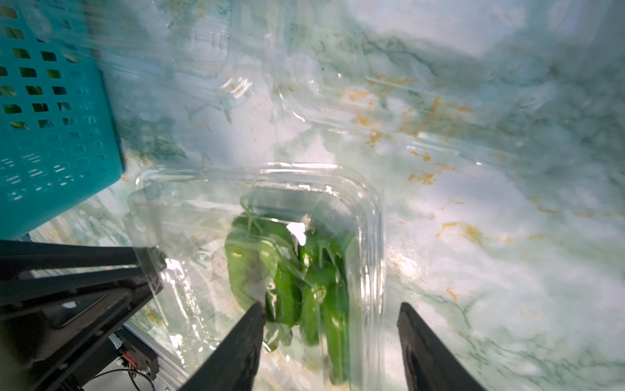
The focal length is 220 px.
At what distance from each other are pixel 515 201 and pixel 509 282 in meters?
0.045

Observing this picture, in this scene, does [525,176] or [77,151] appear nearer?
[525,176]

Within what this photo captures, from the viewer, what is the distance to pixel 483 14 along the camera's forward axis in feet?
0.308

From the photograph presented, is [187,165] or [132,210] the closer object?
[187,165]

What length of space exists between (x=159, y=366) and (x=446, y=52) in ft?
1.786

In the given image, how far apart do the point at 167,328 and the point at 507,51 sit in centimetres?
40.6

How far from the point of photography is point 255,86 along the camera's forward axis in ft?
0.463

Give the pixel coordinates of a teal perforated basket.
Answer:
(50, 118)

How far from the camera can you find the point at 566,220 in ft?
0.345

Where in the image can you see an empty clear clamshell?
[338,101]

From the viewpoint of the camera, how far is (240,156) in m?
0.162

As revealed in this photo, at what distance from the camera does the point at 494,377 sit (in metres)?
0.142

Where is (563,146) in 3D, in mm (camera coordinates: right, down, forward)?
(108, -19, 98)

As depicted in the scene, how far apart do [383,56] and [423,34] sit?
0.019 meters

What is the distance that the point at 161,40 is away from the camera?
0.159 meters

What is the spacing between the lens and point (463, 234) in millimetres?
123

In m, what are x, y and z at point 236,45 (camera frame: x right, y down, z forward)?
(-0.055, -0.086, 0.138)

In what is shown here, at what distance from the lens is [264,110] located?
5.65 inches

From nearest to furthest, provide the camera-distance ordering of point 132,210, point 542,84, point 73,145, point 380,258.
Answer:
point 542,84
point 380,258
point 73,145
point 132,210
